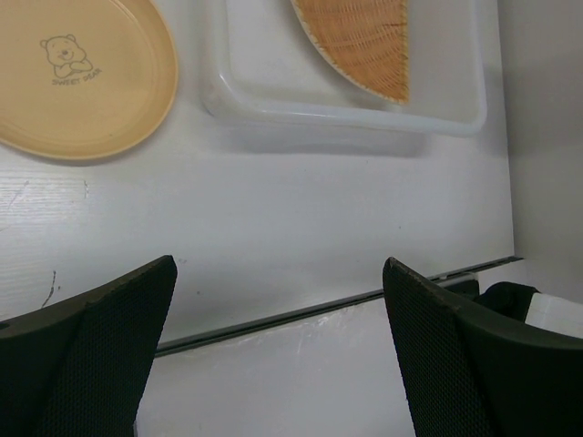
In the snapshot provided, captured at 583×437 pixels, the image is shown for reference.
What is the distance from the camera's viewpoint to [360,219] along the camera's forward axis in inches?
20.79

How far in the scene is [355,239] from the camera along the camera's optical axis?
0.522 meters

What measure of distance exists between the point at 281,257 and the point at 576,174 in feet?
2.066

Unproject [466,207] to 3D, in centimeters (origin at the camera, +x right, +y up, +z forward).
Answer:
(33.2, 2.8, 67.4)

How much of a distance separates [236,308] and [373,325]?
0.223m

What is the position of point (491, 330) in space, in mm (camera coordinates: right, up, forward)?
(42, -23, 75)

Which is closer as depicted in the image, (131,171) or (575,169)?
(131,171)

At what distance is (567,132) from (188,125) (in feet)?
2.374

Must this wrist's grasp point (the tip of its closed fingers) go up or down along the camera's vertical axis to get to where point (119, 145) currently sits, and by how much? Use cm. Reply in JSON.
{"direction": "up", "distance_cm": 9.2}

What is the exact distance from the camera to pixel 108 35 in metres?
0.351

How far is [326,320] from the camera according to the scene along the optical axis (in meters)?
0.486

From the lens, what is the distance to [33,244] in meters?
0.317

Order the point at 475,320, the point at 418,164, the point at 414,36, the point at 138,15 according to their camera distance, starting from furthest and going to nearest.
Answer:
1. the point at 418,164
2. the point at 414,36
3. the point at 138,15
4. the point at 475,320

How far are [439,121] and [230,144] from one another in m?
0.254

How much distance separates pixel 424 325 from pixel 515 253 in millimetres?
809

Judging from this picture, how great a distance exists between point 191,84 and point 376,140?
0.288 m

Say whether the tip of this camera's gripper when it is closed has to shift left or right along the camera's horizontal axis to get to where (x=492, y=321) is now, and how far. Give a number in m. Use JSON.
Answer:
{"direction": "right", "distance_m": 0.052}

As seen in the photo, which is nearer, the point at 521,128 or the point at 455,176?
the point at 455,176

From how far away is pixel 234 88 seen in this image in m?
0.294

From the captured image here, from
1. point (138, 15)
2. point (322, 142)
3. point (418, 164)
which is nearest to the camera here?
point (138, 15)

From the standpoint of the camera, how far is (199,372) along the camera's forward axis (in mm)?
391

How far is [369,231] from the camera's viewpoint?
537mm

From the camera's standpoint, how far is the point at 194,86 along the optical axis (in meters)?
0.398

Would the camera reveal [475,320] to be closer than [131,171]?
Yes

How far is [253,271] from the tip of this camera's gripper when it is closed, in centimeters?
29.1

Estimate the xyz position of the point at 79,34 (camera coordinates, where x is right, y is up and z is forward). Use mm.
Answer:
(-202, 179, 338)

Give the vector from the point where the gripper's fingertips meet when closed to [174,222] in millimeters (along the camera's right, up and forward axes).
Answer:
(-120, 16, 235)
